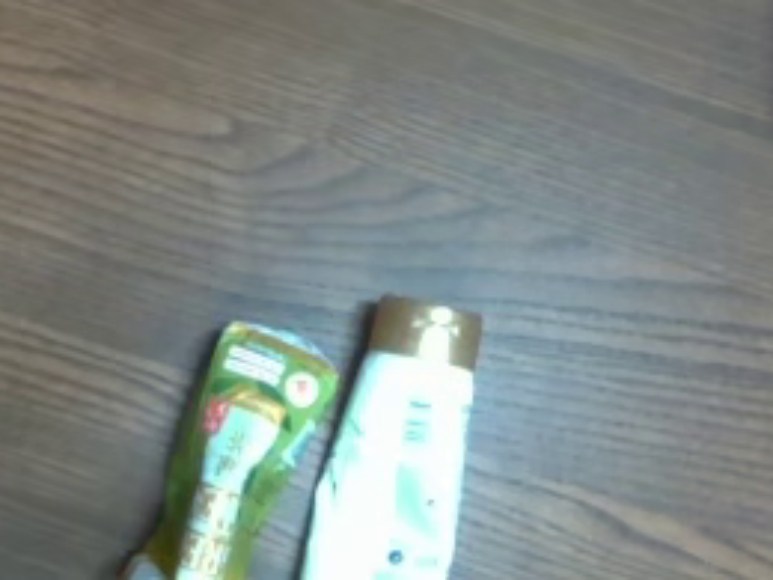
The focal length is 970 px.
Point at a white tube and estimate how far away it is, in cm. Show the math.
Pixel: (382, 536)
Edge pixels: (314, 526), (450, 558)
Apparent size = sqrt((450 - 314)^2 + (558 - 526)^2) = 140 px
Physical size: about 5.9 cm
Depth = focal length * physical size / apparent size = 970 * 5.9 / 140 = 40.9 cm
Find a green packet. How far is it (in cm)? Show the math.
Pixel: (269, 388)
Edge pixels: (172, 470), (270, 513)
Apparent size = sqrt((270 - 172)^2 + (513 - 470)^2) = 107 px
Physical size: about 4.4 cm
Depth = focal length * physical size / apparent size = 970 * 4.4 / 107 = 39.9 cm
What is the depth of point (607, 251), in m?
0.481
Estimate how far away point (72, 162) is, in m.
0.460
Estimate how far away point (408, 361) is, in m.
0.415
